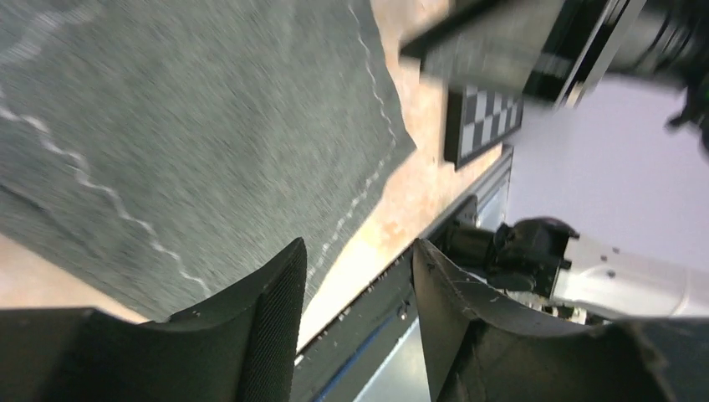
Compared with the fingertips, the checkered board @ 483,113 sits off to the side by 16.0 centimetres right.
